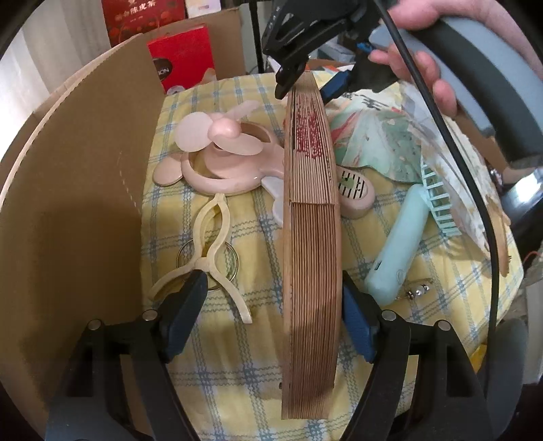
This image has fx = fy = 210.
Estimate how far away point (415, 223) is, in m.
0.123
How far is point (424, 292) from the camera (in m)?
0.117
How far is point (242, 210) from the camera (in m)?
0.150
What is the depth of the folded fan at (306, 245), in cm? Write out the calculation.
Real size ≈ 2.8 cm
Opposite edges: (283, 245), (341, 246)
Size in the image = √((341 - 283)² + (246 - 245)²) = 58 px
Distance from the camera = focal length × real size / size in the image = 210 × 2.8 / 58 = 10.1 cm
